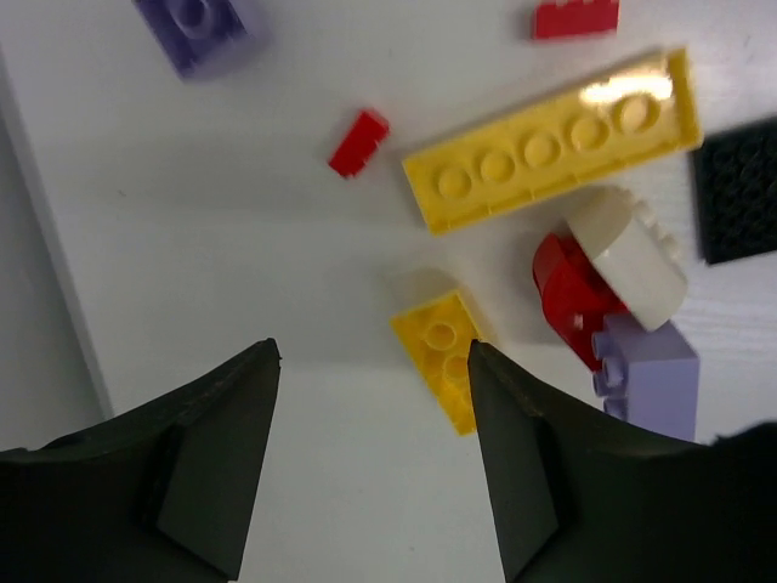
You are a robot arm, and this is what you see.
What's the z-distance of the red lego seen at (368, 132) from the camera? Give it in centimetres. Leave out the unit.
16.7

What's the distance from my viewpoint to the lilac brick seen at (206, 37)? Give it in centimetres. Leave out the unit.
15.6

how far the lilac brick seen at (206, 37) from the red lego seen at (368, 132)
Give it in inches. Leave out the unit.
2.4

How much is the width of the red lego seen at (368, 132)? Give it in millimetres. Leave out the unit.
12

